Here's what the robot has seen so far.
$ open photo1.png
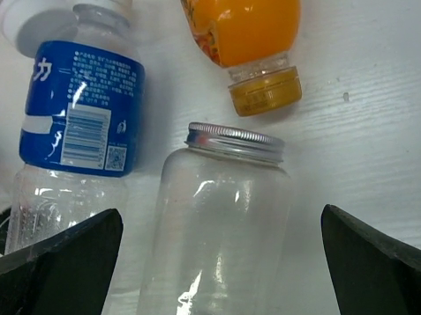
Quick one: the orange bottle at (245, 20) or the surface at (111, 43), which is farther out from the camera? The surface at (111, 43).
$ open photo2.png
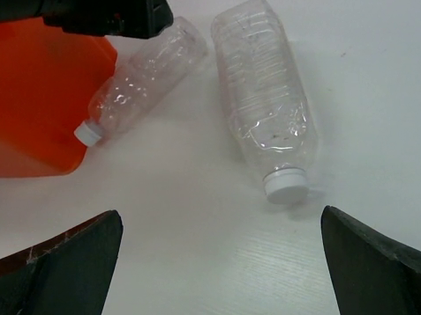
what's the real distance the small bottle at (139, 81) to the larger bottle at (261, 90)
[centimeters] About 20.0 cm.
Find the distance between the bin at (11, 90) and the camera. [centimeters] About 41.0 cm.
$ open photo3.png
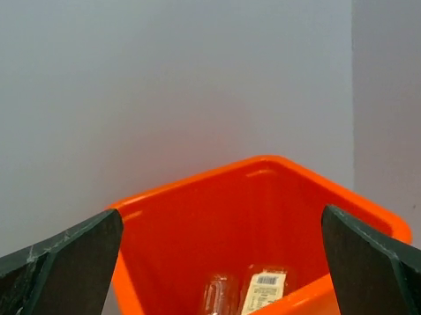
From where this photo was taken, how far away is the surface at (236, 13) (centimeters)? About 53.4 cm.
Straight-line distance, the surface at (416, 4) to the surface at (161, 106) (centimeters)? About 42.1 cm.
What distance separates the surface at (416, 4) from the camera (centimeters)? About 52.1 cm.
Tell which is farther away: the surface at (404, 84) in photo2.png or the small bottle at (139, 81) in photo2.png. The small bottle at (139, 81) in photo2.png.
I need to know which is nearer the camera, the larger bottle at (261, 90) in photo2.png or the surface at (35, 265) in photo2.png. The surface at (35, 265) in photo2.png.
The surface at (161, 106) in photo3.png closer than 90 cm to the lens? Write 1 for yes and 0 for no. 1
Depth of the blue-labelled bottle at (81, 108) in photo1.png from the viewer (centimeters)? About 18.7 cm.
